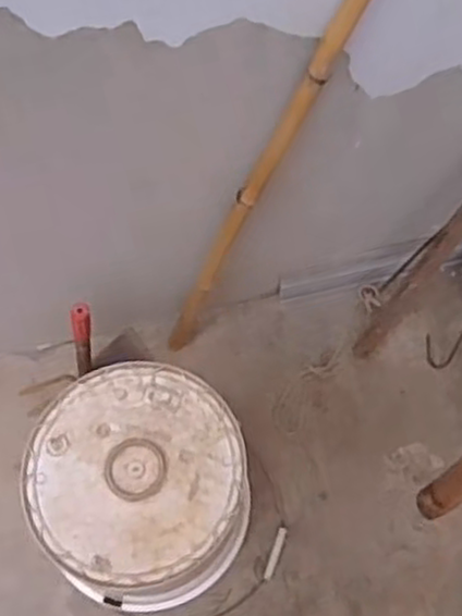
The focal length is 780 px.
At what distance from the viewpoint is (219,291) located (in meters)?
1.422

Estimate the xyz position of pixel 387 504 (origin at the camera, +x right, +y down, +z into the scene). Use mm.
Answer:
(263, 328, 1327)

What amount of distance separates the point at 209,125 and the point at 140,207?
15.4cm

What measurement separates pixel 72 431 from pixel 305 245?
0.574 metres

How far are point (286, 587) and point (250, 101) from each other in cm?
79.6

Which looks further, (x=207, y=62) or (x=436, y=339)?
(x=436, y=339)

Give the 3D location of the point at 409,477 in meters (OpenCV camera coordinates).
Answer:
(0.307, 0.290, 1.354)

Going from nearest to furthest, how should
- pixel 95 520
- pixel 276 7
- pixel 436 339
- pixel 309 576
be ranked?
pixel 276 7 < pixel 95 520 < pixel 309 576 < pixel 436 339

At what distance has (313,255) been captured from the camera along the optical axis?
1384 mm

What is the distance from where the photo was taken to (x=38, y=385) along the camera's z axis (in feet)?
4.422

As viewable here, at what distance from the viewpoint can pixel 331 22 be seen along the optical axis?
767 millimetres

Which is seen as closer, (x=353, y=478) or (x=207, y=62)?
(x=207, y=62)

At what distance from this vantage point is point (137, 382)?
0.999 metres

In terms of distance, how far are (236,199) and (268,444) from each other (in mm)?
519

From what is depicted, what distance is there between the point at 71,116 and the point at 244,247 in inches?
23.83

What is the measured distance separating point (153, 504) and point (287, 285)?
0.562 meters

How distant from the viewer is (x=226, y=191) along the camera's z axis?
3.274ft

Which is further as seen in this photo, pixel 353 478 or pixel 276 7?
pixel 353 478

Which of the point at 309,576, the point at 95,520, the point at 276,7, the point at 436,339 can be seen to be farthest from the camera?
the point at 436,339

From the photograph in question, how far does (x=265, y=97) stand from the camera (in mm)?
860

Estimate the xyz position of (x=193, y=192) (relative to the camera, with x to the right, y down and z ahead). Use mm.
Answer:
(-47, -147, 980)

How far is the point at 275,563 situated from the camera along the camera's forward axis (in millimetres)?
1290

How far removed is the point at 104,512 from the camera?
942 millimetres
